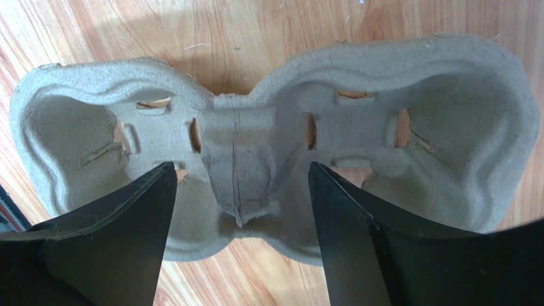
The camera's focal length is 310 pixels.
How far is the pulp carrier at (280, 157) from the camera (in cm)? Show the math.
Actual size ≈ 21.0 cm
Opposite edges: (30, 177), (537, 138)
Apparent size = √((537 - 30)² + (177 - 138)²) = 508 px
Depth = focal length · actual size / apparent size = 310 · 21.0 / 508 = 12.8 cm
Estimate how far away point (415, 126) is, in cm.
14.5
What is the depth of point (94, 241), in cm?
7.0
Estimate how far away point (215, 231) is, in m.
0.143
